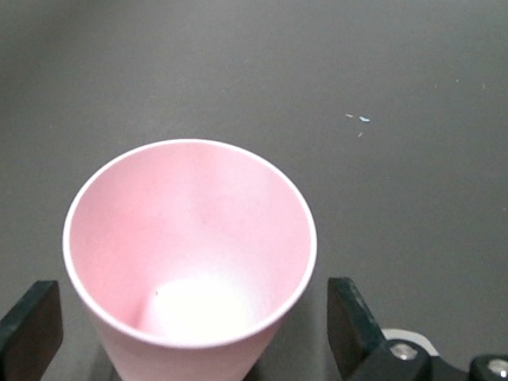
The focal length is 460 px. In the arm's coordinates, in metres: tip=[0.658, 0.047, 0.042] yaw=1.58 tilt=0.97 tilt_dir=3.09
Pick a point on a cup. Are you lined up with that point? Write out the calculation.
Cup: at (190, 268)
Where the gripper would land, going straight down: (194, 357)
Error right in the picture ≈ -0.003 m
Error up in the picture ≈ 0.031 m
Picture right, in the arm's axes = (cos(yaw), sin(yaw)) = (cos(1.58), sin(1.58)) = (-0.009, 1.000)
Picture up, in the arm's axes = (-sin(yaw), cos(yaw)) = (-1.000, -0.009)
Move = error right · picture right + error up · picture up = -0.003 · (-0.009, 1.000) + 0.031 · (-1.000, -0.009) = (-0.031, -0.003) m
New position = tip + move = (0.658, 0.047) + (-0.031, -0.003) = (0.627, 0.044) m
Length of the move = √((-0.031)² + (-0.003)²) = 0.031 m
Lined up (within 0.02 m)? 0.031 ≥ 0.02, so no
